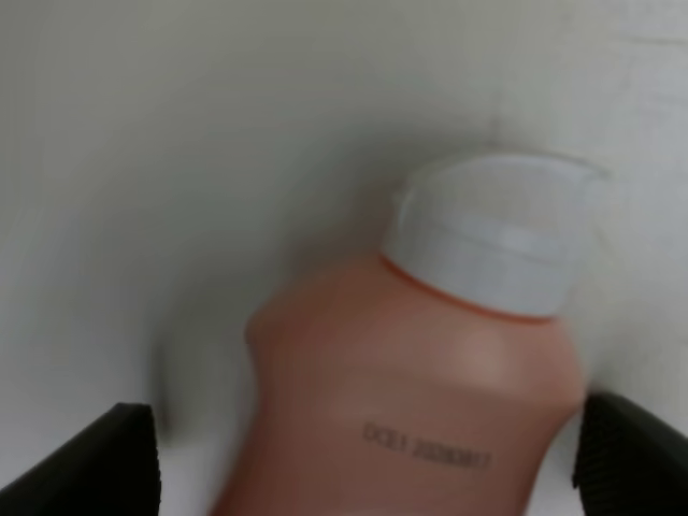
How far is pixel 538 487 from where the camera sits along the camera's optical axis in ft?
0.404

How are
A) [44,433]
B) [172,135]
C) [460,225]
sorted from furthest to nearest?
[44,433] → [172,135] → [460,225]

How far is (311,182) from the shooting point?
0.361 ft

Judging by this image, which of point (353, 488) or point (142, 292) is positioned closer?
point (353, 488)

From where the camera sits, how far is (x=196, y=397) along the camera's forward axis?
0.124 meters

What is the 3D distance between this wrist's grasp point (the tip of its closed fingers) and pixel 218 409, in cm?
2.8

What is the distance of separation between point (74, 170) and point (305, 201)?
40 mm

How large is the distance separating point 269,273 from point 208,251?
0.012m

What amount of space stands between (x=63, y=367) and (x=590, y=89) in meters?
0.106

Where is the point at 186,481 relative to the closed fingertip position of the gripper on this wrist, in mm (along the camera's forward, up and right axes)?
(7, -13, -36)

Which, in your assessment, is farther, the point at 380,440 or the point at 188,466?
the point at 188,466

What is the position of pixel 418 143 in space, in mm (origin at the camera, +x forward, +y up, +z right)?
(107, 19, 11)

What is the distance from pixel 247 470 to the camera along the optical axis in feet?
0.332

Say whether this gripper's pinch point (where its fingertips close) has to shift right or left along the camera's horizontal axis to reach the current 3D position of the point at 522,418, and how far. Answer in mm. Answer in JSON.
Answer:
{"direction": "right", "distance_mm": 20}

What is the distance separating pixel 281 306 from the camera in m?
0.098

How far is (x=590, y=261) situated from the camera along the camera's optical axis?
111 mm

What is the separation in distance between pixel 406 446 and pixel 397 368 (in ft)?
0.037

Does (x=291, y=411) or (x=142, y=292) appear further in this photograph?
(x=142, y=292)

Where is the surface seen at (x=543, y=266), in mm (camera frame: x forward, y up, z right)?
(87, 0, 26)

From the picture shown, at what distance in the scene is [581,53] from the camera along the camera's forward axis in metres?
0.101

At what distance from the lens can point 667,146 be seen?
4.10 inches

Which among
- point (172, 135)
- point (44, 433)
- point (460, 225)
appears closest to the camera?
point (460, 225)

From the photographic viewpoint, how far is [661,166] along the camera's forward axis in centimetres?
10.5

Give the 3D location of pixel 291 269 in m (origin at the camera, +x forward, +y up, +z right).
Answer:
(0.115, -0.001, -0.010)

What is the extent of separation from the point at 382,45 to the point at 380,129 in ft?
0.042

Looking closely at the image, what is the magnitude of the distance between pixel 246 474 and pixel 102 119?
0.063 meters
